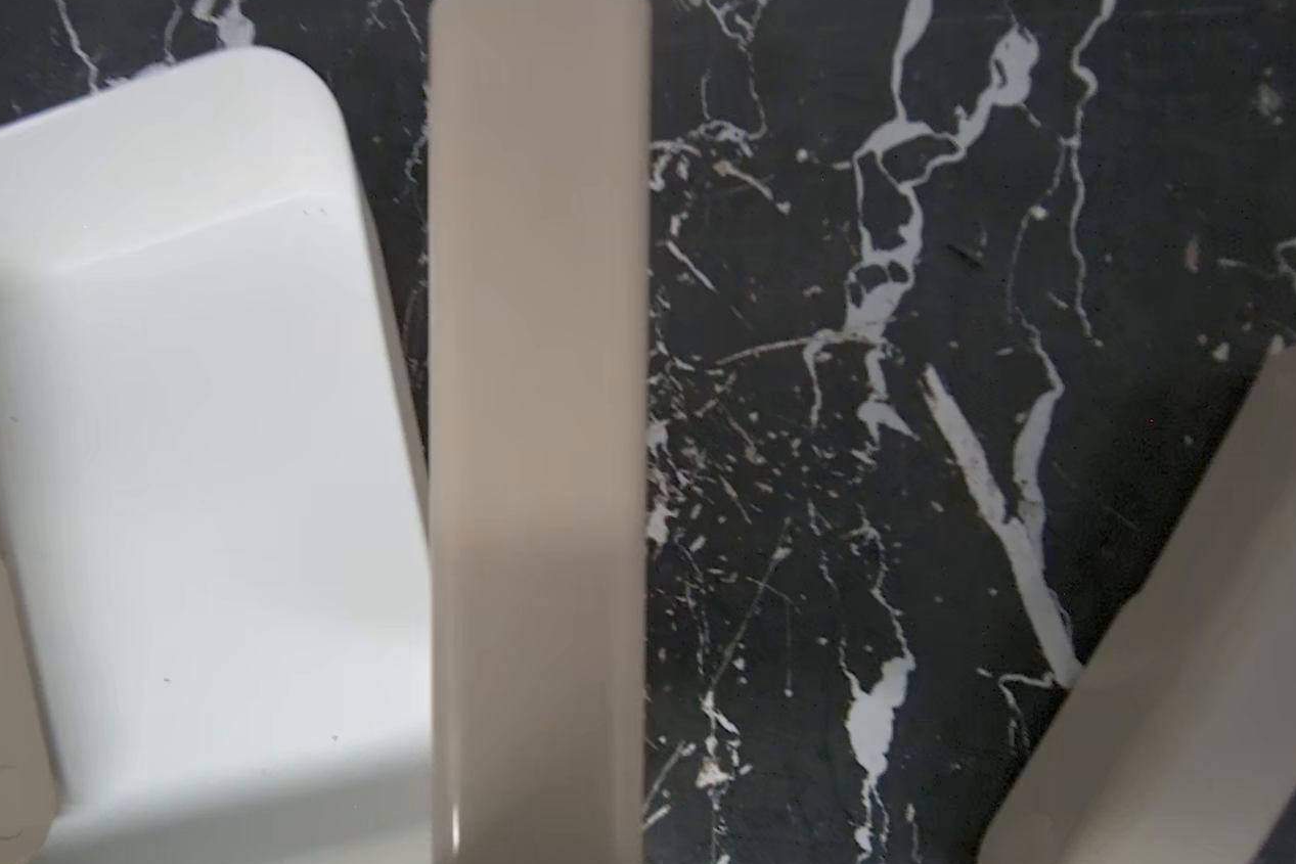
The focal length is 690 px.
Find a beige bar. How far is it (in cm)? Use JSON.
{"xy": [535, 45], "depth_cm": 7.9}
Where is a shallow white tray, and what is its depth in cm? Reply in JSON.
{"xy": [139, 241], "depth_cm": 20.2}
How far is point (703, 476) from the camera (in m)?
0.18
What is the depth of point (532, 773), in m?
0.08
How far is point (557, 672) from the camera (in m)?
0.08
